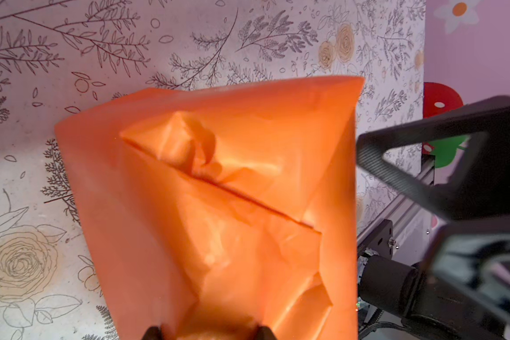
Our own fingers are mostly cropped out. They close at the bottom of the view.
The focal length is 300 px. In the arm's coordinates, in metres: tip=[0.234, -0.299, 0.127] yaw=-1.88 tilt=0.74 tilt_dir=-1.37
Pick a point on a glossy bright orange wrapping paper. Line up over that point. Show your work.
Glossy bright orange wrapping paper: at (211, 178)
Where the gripper would land: (211, 338)
Error right in the image ≈ -0.007 m
Error up in the image ≈ 0.050 m
Image right, in the arm's axes = (cos(yaw), sin(yaw)) = (cos(-1.88), sin(-1.88)) = (-0.304, -0.953)
Image up, in the arm's axes = (-sin(yaw), cos(yaw)) = (0.953, -0.304)
Move = error right × image right + error up × image up = -0.007 × (-0.304, -0.953) + 0.050 × (0.953, -0.304) = (0.050, -0.009) m
New position = tip + move = (0.234, -0.299) + (0.050, -0.009) = (0.284, -0.308) m
Length of the move = √(0.050² + (-0.009)²) = 0.051 m
Lined up before moving (within 0.02 m)? 0.051 ≥ 0.02, so no
